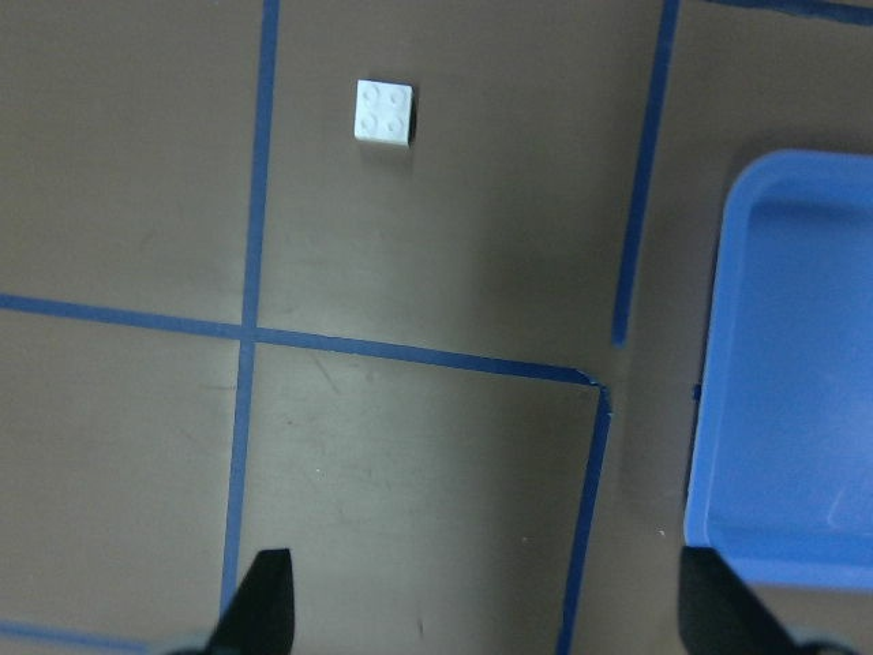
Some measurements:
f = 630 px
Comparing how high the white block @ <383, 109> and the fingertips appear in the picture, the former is higher.
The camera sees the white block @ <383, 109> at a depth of 34.8 centimeters.
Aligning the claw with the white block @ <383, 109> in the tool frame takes 4.3 centimeters to the left and 15.8 centimeters up.
